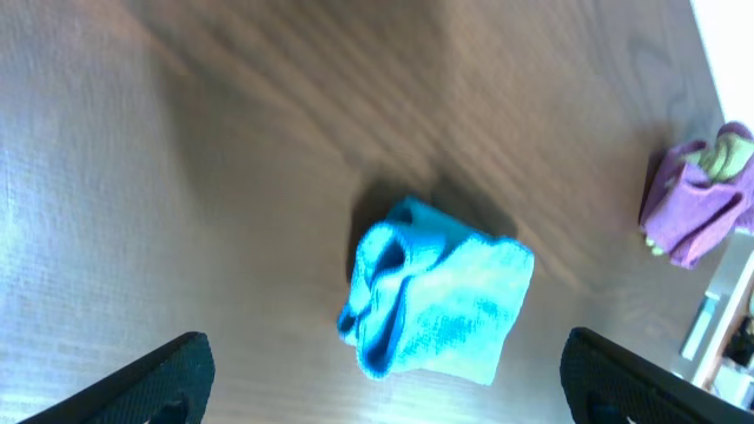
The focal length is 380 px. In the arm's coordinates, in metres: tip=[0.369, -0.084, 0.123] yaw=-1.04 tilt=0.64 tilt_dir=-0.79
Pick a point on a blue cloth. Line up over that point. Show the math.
Blue cloth: pixel (441, 277)
Where the gripper would land: (227, 211)
Offset right in the image ~ 0.111 m
Offset up in the image ~ -0.049 m
Image right, in the arm's axes = (cos(yaw), sin(yaw)) = (cos(-1.04), sin(-1.04)) = (0.506, -0.862)
Image up, in the arm's axes = (-sin(yaw), cos(yaw)) = (0.862, 0.506)
Move = offset right * image right + offset up * image up = 0.111 * (0.506, -0.862) + (-0.049) * (0.862, 0.506) = (0.014, -0.120) m
Goal = tip + move = (0.369, -0.084) + (0.014, -0.120) = (0.383, -0.204) m
Length of the move = sqrt(0.014**2 + (-0.120)**2) = 0.121 m
Lined up already (within 0.02 m)? 0.121 >= 0.02, so no
